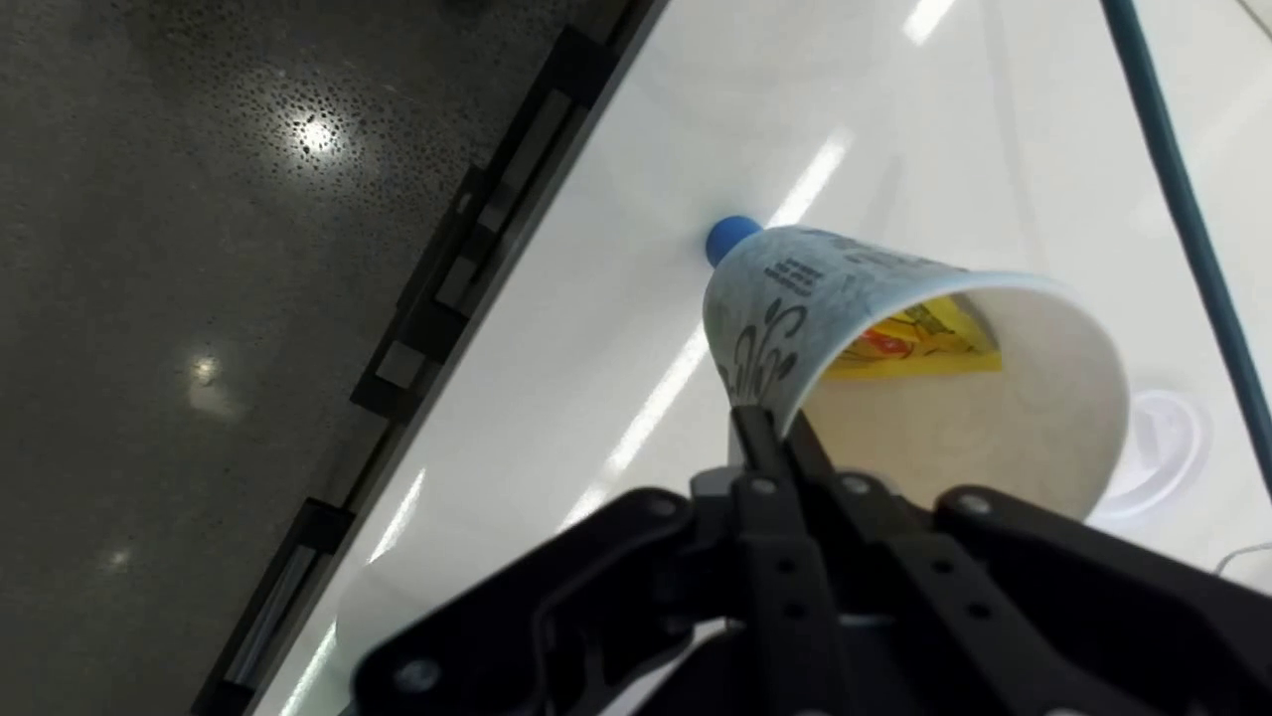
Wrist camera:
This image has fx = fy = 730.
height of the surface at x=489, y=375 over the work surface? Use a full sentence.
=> Relative to the work surface, the height of the surface at x=489, y=375 is 0 mm.
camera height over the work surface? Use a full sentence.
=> The lens's height over the work surface is 335 mm.
